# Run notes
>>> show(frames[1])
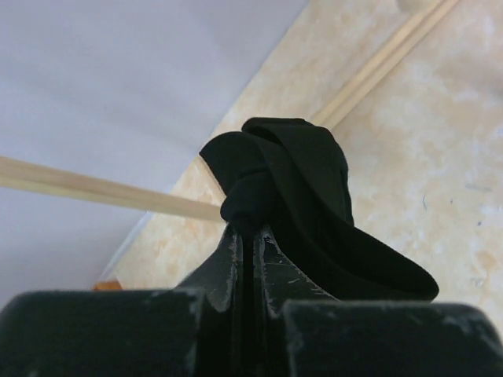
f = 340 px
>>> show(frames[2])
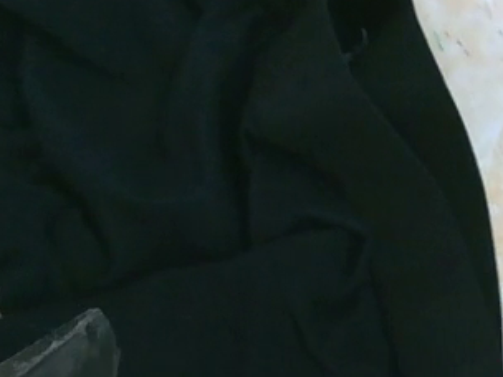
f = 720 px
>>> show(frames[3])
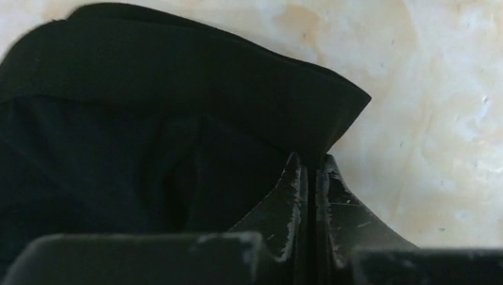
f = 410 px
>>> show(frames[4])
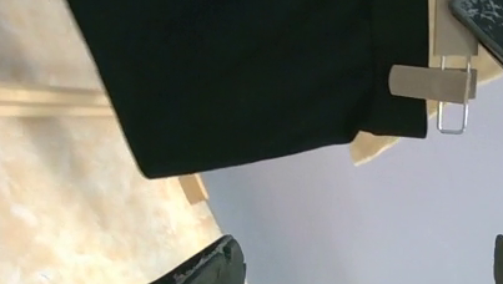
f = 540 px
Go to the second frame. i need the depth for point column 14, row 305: About 264 mm.
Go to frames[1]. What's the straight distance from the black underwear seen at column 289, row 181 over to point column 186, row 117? About 462 mm.
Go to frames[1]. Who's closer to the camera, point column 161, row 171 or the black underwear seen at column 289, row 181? The black underwear seen at column 289, row 181.
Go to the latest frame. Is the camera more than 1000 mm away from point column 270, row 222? No.
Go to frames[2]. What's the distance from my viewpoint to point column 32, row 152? About 271 mm.
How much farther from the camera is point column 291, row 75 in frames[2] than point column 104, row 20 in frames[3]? 64 mm.
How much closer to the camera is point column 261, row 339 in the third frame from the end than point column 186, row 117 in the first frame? 324 mm.
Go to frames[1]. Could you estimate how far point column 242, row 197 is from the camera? About 130 mm.
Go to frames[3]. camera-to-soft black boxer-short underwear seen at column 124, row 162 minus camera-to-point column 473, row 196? About 46 mm.
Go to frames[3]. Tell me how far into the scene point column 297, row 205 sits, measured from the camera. About 97 mm.
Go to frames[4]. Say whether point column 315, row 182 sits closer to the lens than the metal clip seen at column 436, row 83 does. No.
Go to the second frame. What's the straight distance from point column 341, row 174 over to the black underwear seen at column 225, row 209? About 42 mm.
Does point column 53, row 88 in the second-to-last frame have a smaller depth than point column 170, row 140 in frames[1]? Yes.
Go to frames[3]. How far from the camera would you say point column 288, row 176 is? About 120 mm.
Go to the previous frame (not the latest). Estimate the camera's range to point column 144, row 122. About 199 mm.
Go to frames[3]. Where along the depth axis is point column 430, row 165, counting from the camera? About 160 mm.
